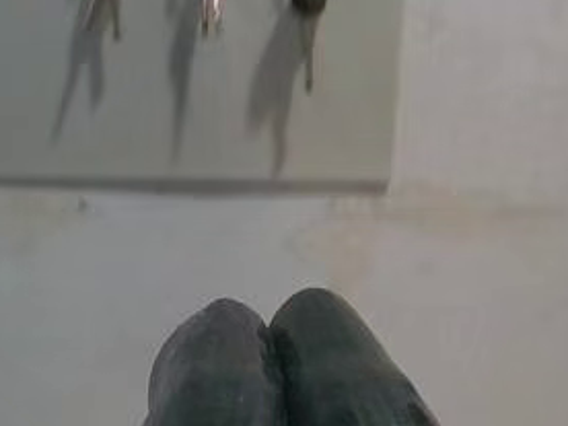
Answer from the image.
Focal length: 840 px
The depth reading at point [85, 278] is 58.4 cm.
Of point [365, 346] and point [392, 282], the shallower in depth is point [365, 346].
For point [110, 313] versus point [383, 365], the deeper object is point [110, 313].
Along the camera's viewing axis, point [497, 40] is 58.0 cm out.
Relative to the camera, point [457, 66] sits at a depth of 57.8 cm.
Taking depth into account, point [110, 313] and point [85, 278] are 3.1 cm apart.
